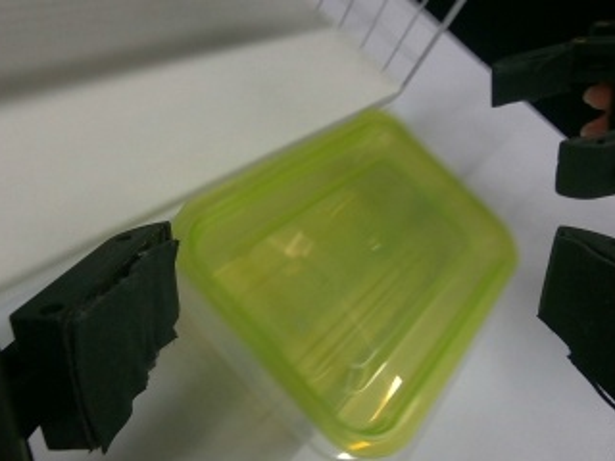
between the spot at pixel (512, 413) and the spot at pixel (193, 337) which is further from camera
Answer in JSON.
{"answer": "spot at pixel (512, 413)"}
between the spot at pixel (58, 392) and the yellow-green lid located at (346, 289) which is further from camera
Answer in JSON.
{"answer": "yellow-green lid located at (346, 289)"}
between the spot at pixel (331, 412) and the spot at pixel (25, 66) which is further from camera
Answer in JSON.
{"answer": "spot at pixel (25, 66)"}
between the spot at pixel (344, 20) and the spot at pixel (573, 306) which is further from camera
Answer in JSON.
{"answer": "spot at pixel (344, 20)"}
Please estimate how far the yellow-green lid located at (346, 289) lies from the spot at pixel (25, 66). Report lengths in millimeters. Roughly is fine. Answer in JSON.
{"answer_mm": 192}
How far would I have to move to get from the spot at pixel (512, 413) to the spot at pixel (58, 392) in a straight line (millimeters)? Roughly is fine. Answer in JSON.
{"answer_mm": 221}
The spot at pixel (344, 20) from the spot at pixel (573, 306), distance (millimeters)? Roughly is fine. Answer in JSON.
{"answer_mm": 354}
